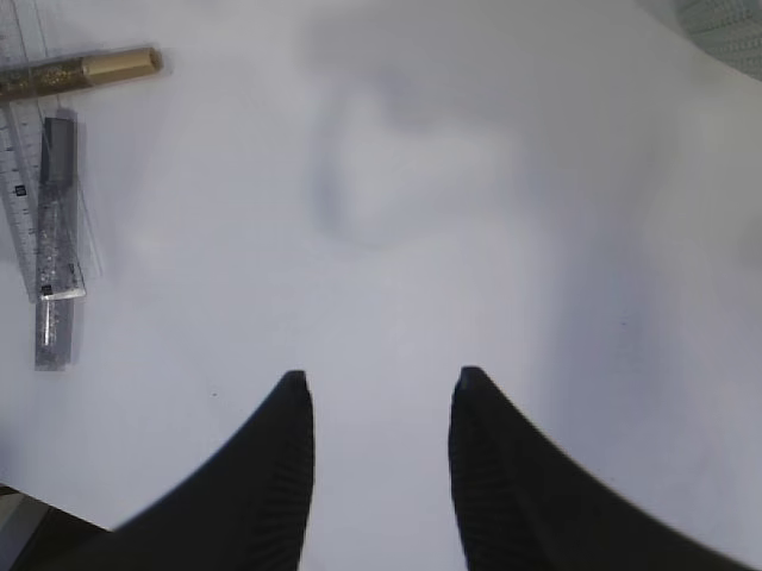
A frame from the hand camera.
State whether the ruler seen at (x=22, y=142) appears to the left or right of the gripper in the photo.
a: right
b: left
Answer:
b: left
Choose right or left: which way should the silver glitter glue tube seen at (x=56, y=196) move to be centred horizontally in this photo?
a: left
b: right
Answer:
b: right
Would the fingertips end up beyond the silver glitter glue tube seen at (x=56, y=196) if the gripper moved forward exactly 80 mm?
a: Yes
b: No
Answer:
b: No
